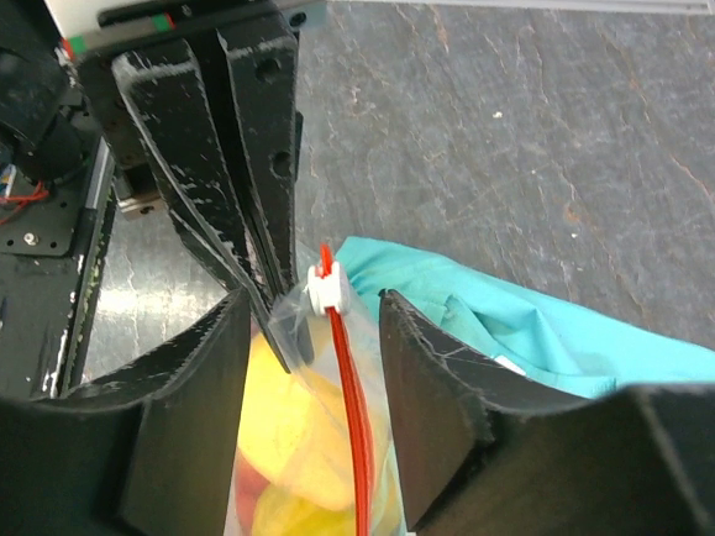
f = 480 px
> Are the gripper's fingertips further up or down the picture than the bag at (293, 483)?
In the picture, the gripper's fingertips appear further up.
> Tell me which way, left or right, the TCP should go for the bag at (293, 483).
With the gripper as reference, the bag at (293, 483) sits to the left.
